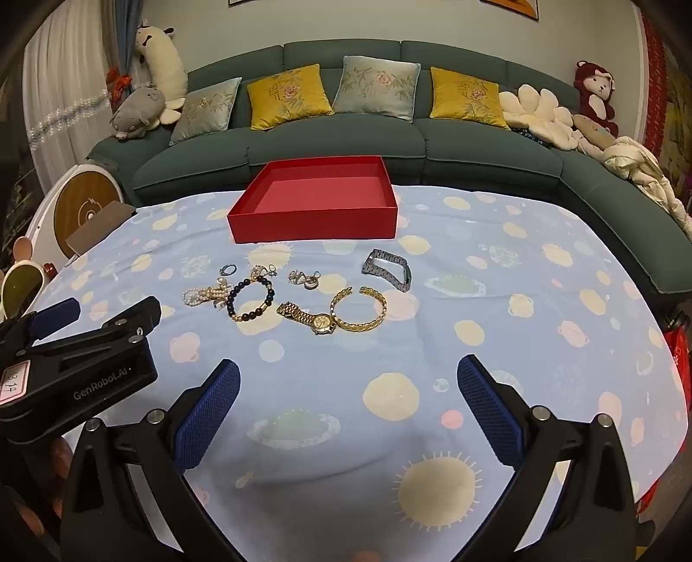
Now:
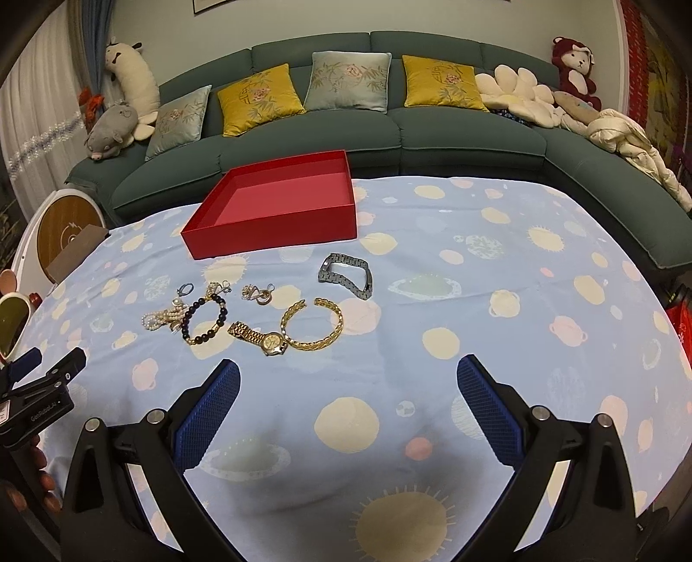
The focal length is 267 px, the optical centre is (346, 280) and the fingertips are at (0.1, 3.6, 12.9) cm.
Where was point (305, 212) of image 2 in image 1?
[349, 210]
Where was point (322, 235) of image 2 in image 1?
[363, 232]
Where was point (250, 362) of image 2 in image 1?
[299, 340]
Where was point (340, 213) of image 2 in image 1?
[381, 214]
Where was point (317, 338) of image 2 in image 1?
[364, 321]
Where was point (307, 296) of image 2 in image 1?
[352, 284]
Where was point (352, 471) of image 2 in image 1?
[394, 438]
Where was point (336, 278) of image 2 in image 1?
[378, 271]
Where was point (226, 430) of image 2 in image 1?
[276, 401]
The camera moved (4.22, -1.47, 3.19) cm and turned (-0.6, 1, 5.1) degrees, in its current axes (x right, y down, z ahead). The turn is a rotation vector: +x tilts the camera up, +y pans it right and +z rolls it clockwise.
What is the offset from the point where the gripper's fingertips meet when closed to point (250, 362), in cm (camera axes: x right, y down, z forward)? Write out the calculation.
Match in image 1: (299, 340)
Lens distortion: too large to triangulate
Estimated depth ≈ 22.1 cm
Right of the camera ≈ -8.6 cm
Down from the camera ≈ 7.4 cm
From the fingertips = (right, down, depth) - fingertips = (-8.6, 7.4, 22.1) - (0.1, 3.6, 12.9) = (-8.7, 3.8, 9.2) cm
Between the fingers? no
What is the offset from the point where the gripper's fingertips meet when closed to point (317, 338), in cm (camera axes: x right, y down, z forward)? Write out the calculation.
Match in image 1: (364, 321)
Lens distortion: small
With the camera's turn undone = (364, 321) rotated by (0.6, -1, -5.1) degrees = (363, 317)
Shift in x = 363 - 317 = 46 px
Pixels from centre = 363 - 346 = 17 px
Depth = (focal length · move right - pixels from centre · move ahead) / shift = (267 · 4.22 - 17 · 3.19) / 46 = (1126.74 - 54.23) / 46 = 1072.51 / 46 = 23.3 cm
Right of the camera = (x - centre x) · depth / focal length = (317 - 346) · 23.3 / 267 = -2.5 cm
Down from the camera = (y - centre y) · depth / focal length = (338 - 280) · 23.3 / 267 = 5.1 cm
From the fingertips = (right, down, depth) - fingertips = (-2.5, 5.1, 23.3) - (0.1, 3.6, 12.9) = (-2.6, 1.5, 10.4) cm
Between the fingers? no
